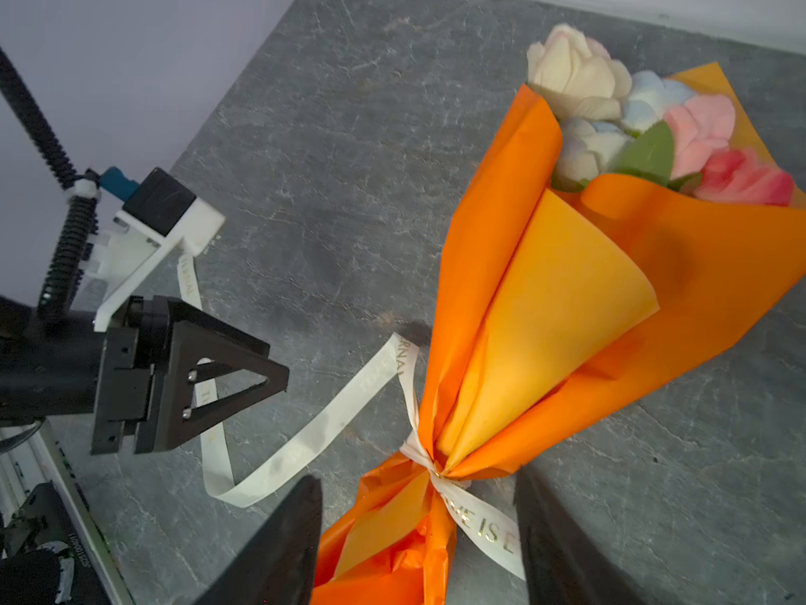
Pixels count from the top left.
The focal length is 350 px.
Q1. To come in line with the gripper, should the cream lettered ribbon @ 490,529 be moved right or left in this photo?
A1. Left.

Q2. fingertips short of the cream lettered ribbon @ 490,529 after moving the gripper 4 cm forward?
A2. Yes.

